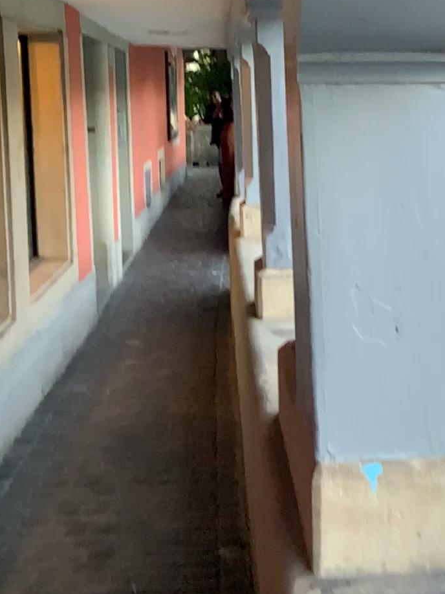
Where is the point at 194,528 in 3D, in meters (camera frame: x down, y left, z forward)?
(0.78, 0.09, 3.64)

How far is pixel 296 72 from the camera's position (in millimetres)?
1648

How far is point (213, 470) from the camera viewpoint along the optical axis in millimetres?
4137

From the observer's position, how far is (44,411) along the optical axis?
16.0ft

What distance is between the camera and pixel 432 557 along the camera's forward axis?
1.78 meters

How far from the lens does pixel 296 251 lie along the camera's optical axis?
5.68ft

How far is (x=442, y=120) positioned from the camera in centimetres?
167

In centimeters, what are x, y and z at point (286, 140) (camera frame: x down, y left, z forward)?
(-26, -11, 169)

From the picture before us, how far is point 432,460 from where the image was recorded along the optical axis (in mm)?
1783

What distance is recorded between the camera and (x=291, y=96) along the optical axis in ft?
5.47

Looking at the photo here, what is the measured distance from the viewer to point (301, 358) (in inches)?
71.0
